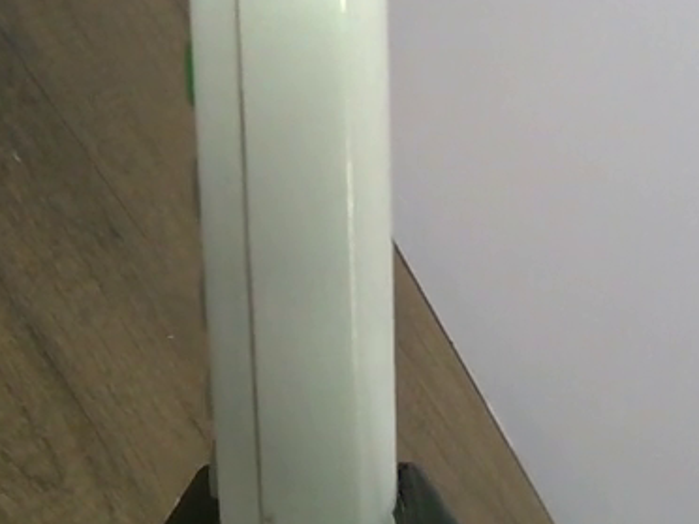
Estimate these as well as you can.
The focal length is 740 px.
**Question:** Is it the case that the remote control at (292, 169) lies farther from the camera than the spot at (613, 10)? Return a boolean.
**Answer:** false

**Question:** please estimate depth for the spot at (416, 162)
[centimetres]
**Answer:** 54.8 centimetres or so.

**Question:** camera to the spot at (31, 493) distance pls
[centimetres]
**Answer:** Maybe 23.6 centimetres.

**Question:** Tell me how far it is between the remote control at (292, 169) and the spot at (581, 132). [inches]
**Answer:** Around 19.0 inches, point to point.

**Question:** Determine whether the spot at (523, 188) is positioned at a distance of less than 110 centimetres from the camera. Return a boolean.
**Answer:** true

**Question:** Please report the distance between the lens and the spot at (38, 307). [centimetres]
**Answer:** The camera is 26.3 centimetres from the spot at (38, 307).

